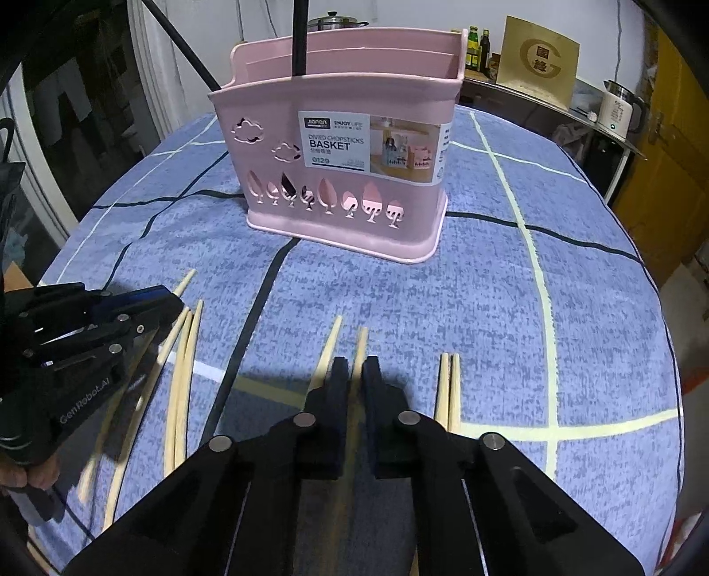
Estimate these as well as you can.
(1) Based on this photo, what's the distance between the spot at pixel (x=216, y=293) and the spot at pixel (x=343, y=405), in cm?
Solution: Somewhere around 11.5 cm.
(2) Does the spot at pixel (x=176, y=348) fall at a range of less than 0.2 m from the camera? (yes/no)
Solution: Yes.
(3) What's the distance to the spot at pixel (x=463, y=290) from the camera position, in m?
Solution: I'd say 0.148 m.
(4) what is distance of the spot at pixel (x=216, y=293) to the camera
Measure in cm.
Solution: I'd say 15.7 cm.
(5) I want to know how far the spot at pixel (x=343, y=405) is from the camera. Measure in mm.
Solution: Depth: 87 mm.
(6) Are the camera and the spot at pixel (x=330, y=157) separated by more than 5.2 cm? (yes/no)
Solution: Yes.
